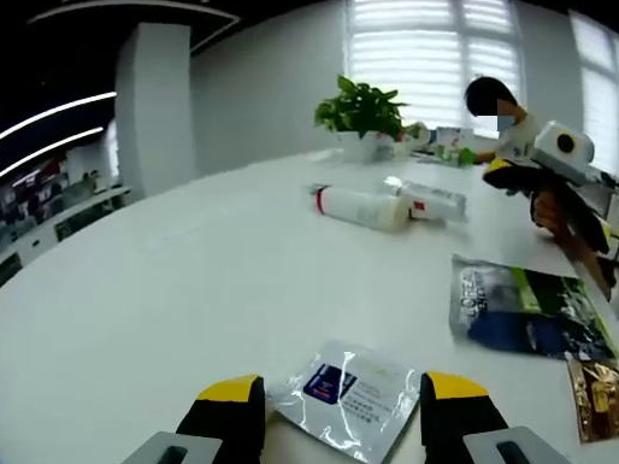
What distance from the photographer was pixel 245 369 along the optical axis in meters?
0.132

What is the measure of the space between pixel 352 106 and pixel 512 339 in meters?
0.992

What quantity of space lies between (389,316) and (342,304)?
0.037 metres

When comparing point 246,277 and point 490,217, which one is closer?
point 246,277

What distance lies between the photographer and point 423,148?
1.438 meters

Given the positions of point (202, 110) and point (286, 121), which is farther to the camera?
point (202, 110)

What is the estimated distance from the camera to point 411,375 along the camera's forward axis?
0.360 feet

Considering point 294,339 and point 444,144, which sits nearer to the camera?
point 294,339

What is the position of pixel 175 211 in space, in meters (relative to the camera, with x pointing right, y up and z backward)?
(-0.308, 0.054, -0.527)

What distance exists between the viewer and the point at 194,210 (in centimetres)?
50.4

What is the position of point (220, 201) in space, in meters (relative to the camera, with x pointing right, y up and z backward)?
(-0.197, 0.069, -0.542)

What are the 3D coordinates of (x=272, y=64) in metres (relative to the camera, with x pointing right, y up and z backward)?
(-0.478, 1.963, -2.502)

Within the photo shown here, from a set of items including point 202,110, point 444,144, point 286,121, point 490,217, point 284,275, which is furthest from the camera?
point 202,110

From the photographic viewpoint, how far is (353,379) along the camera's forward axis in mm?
114

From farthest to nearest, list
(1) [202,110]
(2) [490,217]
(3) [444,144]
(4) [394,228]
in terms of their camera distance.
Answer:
(1) [202,110] → (3) [444,144] → (2) [490,217] → (4) [394,228]

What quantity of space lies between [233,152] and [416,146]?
2410mm

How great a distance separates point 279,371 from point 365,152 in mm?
938

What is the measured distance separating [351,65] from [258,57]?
1176mm

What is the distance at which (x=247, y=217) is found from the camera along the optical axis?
405mm

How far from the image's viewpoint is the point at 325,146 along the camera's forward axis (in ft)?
8.439

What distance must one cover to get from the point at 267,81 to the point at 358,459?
3.184 metres

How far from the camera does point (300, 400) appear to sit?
105mm

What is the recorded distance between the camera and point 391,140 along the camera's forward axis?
3.266 ft
